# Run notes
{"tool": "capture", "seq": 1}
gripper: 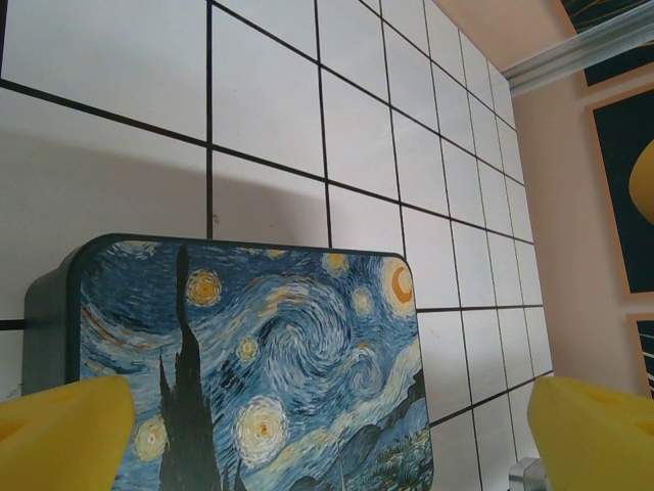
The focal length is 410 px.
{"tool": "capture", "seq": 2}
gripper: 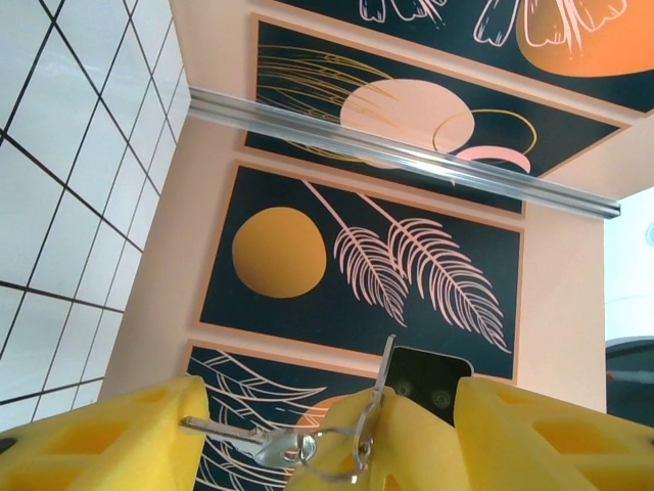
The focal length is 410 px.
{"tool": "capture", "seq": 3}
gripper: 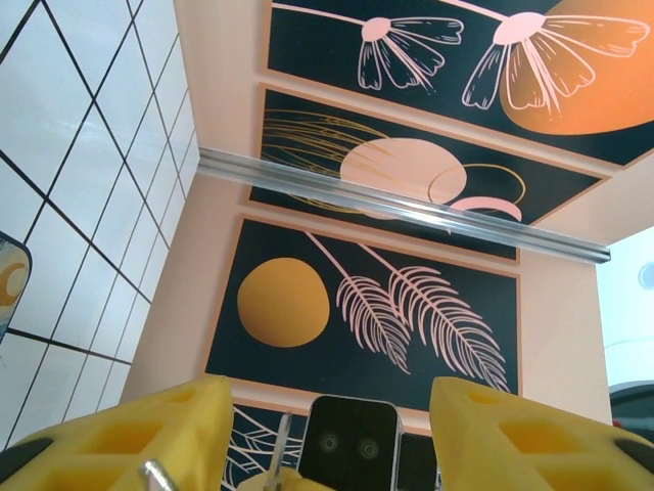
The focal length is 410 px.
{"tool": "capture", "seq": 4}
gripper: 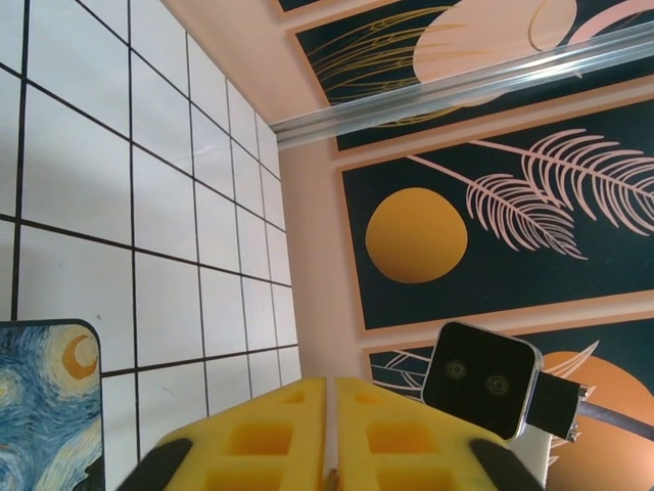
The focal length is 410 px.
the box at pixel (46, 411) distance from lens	16.7 centimetres
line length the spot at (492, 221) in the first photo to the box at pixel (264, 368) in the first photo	47.5 centimetres
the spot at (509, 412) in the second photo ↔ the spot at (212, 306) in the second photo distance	69.3 centimetres
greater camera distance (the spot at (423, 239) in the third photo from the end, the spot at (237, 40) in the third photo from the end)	the spot at (423, 239) in the third photo from the end
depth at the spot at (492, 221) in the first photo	54.6 centimetres
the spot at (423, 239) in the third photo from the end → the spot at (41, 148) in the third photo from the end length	66.1 centimetres
